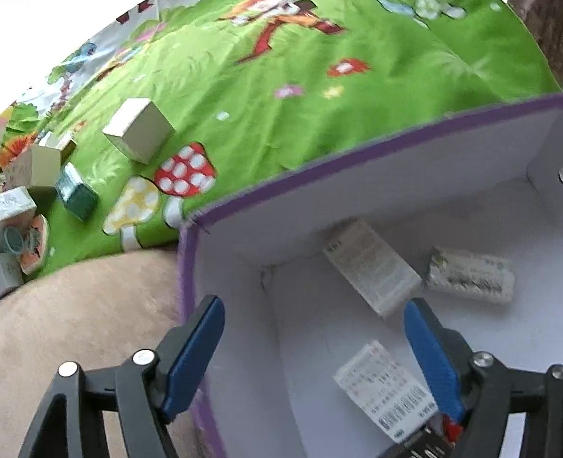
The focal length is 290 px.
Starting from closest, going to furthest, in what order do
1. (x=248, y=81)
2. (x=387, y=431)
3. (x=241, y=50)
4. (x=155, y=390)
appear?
(x=155, y=390) → (x=387, y=431) → (x=248, y=81) → (x=241, y=50)

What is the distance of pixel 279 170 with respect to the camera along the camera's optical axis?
0.577 ft

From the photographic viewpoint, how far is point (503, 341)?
170 millimetres

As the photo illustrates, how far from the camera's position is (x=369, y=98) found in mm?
178

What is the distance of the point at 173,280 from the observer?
176mm

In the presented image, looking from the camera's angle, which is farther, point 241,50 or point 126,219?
point 241,50

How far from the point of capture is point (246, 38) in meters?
0.28

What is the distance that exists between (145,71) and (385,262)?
1.319 feet

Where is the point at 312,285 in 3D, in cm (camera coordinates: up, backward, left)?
(-4.9, -24.7, -2.6)

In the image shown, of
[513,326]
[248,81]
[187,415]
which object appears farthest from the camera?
[248,81]

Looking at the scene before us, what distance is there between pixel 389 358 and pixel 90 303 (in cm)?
19.0

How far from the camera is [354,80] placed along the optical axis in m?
0.19

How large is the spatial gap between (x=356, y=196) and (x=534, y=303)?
0.602 ft

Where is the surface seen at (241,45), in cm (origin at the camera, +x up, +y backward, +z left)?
(20.0, -27.4, 4.9)

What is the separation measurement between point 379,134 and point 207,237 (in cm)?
12.4

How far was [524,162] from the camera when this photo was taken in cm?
19.2

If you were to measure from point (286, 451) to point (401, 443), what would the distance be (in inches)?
3.24

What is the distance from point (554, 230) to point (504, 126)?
0.13 metres

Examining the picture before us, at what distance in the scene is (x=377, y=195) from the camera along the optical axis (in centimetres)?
19.3

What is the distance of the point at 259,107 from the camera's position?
0.21 metres

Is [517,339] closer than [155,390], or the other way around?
[155,390]

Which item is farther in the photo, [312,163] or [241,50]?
[241,50]

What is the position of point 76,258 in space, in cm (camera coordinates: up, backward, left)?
(-2.8, -21.4, 18.5)
